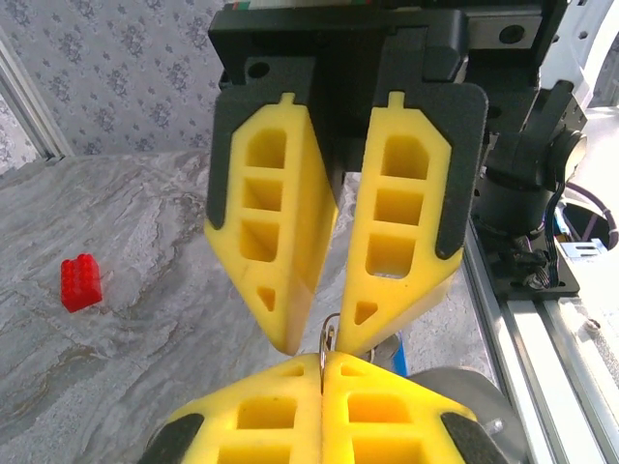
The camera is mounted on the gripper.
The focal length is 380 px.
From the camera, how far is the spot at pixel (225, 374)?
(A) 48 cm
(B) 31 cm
B
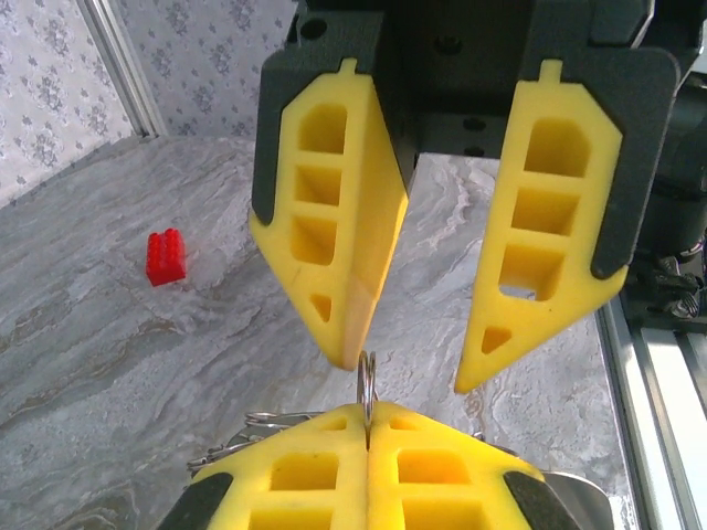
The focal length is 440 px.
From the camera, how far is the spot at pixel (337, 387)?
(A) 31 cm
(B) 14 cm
A
